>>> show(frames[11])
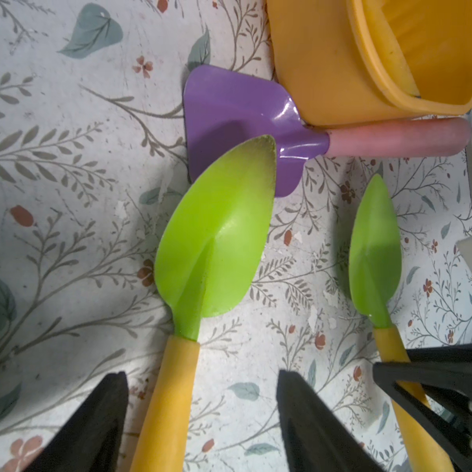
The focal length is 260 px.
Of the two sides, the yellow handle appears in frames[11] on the left.
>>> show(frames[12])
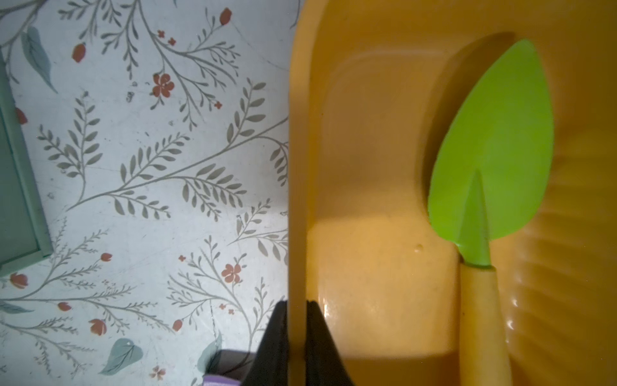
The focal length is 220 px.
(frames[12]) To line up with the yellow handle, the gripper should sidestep right.
